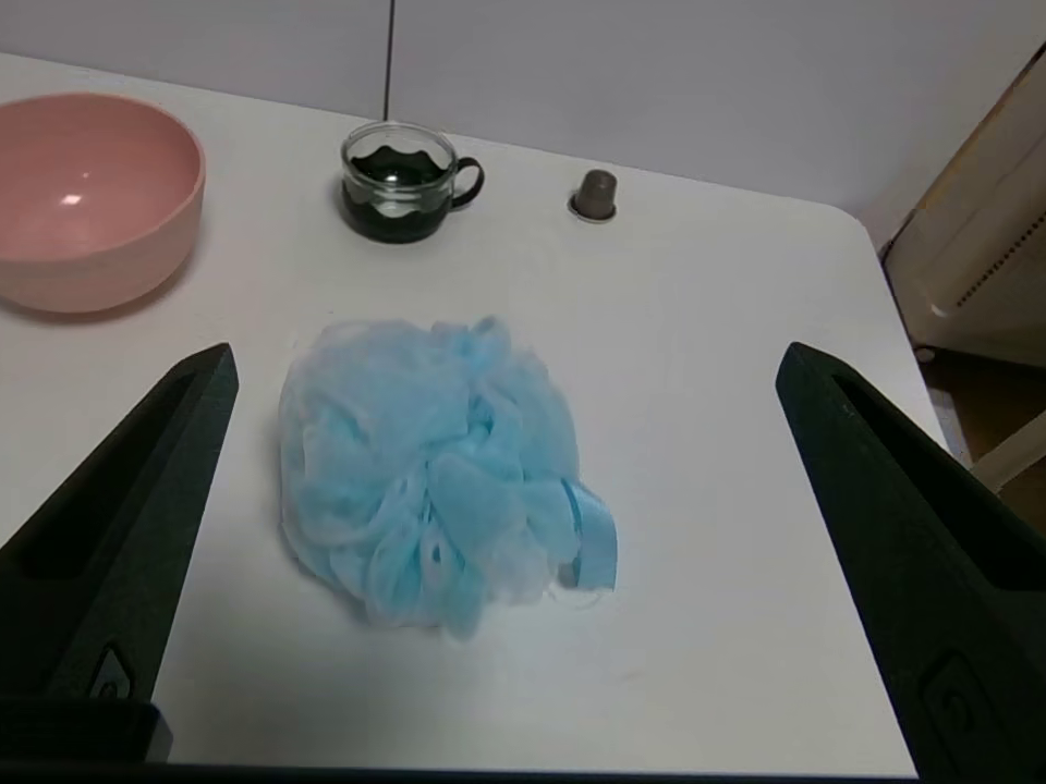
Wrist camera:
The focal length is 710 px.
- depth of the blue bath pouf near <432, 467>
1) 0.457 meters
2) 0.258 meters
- 2
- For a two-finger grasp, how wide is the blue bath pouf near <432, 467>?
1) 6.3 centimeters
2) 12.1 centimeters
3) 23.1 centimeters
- 2
